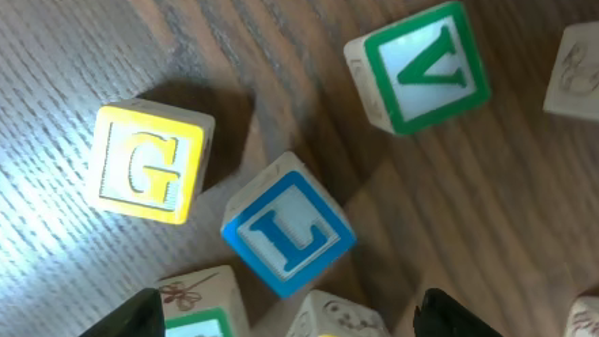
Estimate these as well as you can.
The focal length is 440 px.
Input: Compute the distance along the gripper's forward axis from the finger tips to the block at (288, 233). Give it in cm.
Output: 3.8
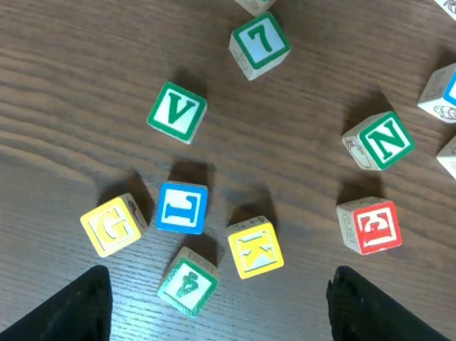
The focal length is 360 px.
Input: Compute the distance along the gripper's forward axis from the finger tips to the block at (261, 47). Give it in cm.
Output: 17.3
